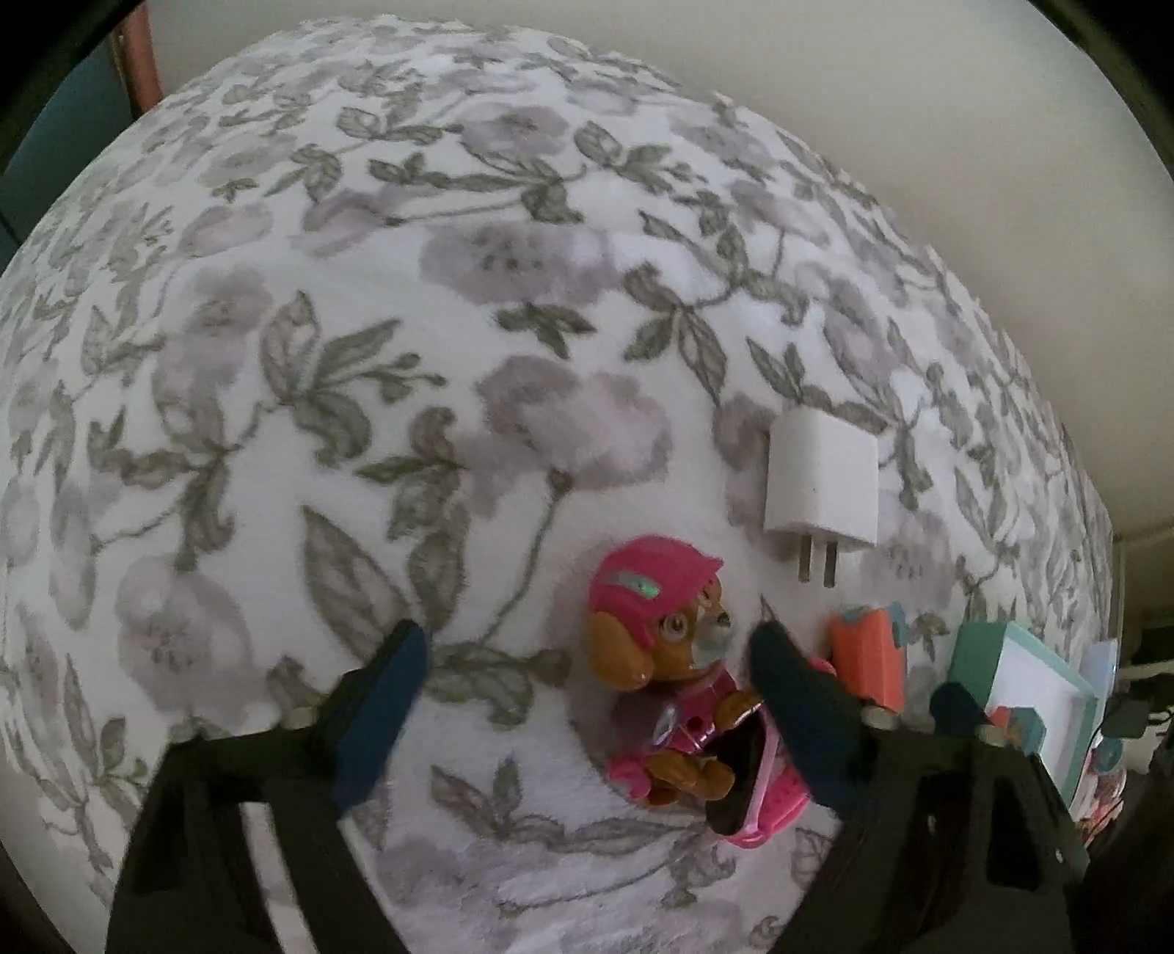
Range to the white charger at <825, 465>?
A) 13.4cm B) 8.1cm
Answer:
A
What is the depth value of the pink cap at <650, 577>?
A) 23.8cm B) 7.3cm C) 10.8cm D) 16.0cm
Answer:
C
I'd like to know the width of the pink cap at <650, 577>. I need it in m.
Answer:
0.025m.
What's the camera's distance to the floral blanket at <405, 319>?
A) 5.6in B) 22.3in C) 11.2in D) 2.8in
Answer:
A
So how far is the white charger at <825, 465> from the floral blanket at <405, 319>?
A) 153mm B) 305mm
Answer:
A
